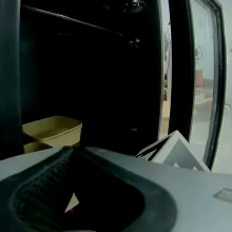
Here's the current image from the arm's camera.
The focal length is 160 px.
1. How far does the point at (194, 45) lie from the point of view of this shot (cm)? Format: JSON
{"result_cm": 31.6}
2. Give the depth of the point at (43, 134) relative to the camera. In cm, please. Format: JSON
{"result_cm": 45.3}
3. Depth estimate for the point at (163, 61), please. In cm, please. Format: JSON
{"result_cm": 34.1}
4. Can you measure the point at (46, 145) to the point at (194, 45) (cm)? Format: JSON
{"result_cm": 39.0}
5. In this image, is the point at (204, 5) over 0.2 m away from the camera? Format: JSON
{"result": true}
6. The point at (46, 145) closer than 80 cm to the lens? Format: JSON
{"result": true}
